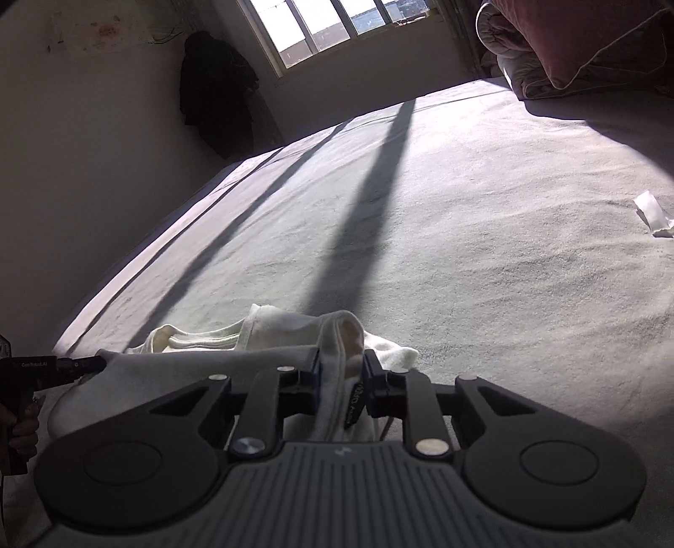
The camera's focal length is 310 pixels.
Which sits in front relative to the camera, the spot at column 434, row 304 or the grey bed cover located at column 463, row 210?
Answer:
spot at column 434, row 304
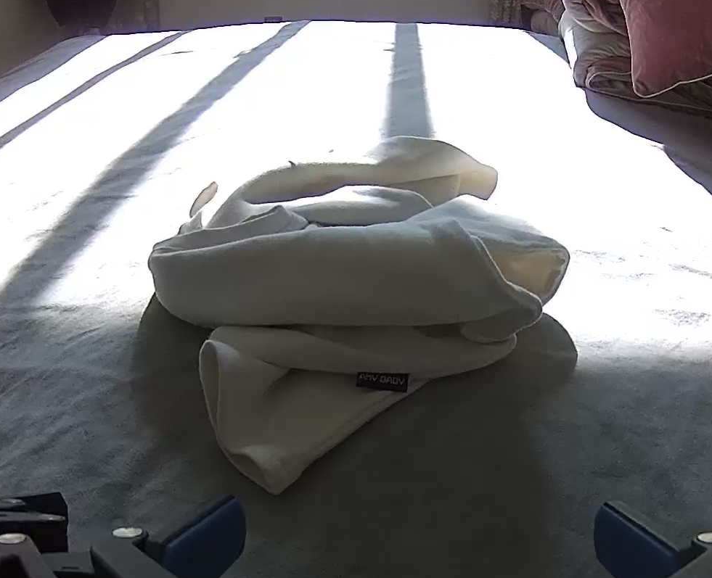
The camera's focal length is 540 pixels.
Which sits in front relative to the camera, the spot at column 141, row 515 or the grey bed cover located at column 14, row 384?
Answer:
spot at column 141, row 515
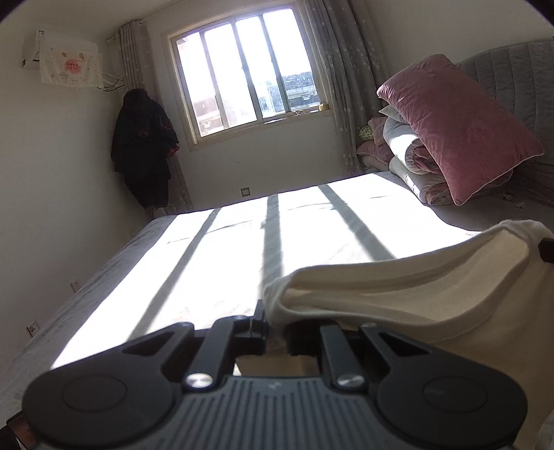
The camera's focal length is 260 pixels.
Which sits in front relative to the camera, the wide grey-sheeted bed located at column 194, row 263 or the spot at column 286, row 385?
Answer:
spot at column 286, row 385
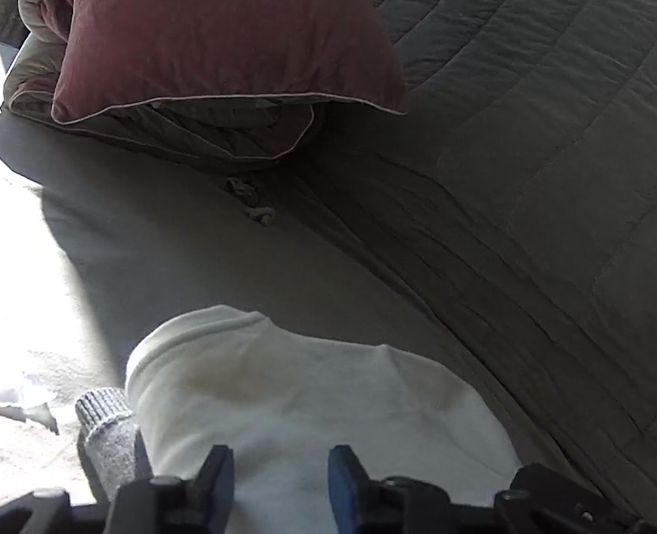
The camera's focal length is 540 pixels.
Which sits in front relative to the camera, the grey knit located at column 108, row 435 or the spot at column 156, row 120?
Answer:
grey knit located at column 108, row 435
